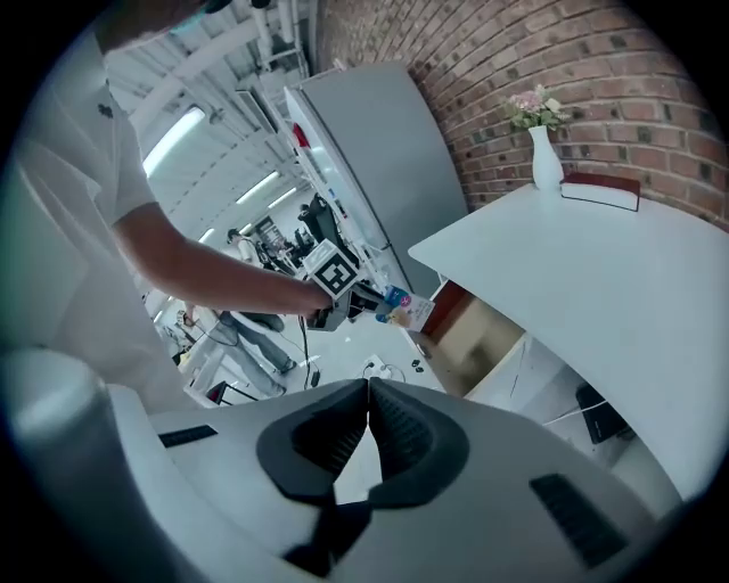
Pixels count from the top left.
Work out whether the drawer seen at x=484, y=341 or the point at x=399, y=210 is the more distant one. Answer: The point at x=399, y=210
Work out whether the box seen at x=404, y=306 or the point at x=358, y=187 is the more distant one. Answer: The point at x=358, y=187
Work out whether the point at x=281, y=220 or the point at x=243, y=171 is the more distant one. Answer: The point at x=281, y=220
